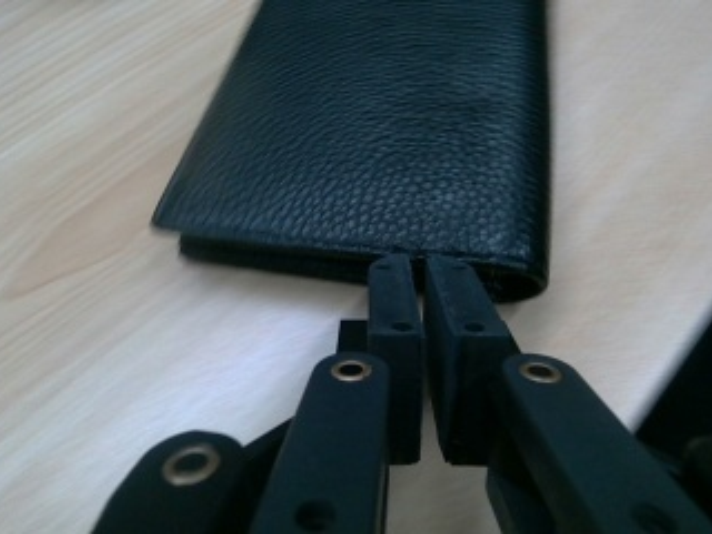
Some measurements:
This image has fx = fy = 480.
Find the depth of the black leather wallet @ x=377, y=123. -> 12.3 centimeters
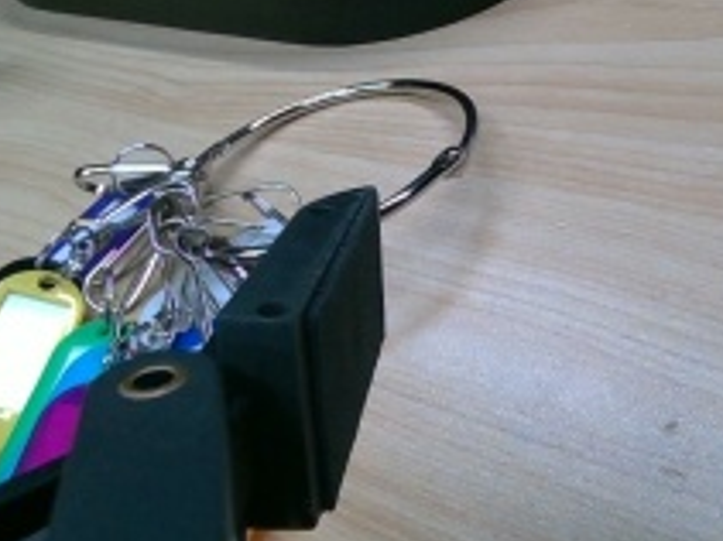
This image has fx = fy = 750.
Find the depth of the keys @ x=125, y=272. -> 21.4 centimeters
